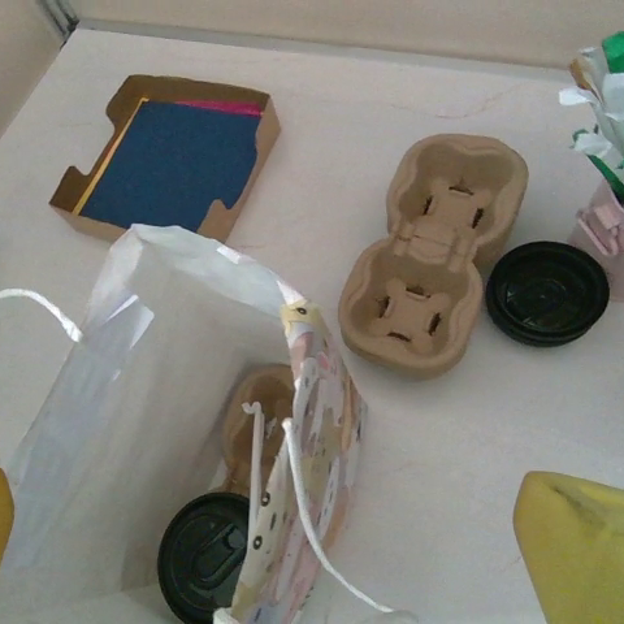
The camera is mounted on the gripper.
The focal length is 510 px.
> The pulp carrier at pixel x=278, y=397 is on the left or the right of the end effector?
The pulp carrier at pixel x=278, y=397 lies to the gripper's right.
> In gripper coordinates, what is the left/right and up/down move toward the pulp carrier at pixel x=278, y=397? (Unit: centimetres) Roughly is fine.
The sideways and vertical offset from the gripper's axis to the pulp carrier at pixel x=278, y=397 is 2 cm right and 21 cm down.
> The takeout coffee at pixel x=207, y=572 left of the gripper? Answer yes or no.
Yes
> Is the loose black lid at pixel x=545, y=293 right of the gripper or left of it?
Horizontally, the loose black lid at pixel x=545, y=293 is offset from the gripper to the right.
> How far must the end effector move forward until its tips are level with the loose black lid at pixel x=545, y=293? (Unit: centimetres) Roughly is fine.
The forward offset of the loose black lid at pixel x=545, y=293 from the gripper's fingertips along the gripper's axis is 33 cm.
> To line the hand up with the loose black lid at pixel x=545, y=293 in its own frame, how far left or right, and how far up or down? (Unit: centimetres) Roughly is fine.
In the gripper's frame, pointing the fingers straight at the loose black lid at pixel x=545, y=293 calls for a shift of 25 cm right and 11 cm down.
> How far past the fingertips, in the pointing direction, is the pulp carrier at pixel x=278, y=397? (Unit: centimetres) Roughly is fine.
Along where the gripper points, the separation between its tips and the pulp carrier at pixel x=278, y=397 is 31 cm.
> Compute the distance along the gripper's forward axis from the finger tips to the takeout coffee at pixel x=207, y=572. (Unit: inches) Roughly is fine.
Moving straight along its axis, the tool tip reaches the level of the takeout coffee at pixel x=207, y=572 after 6 in.
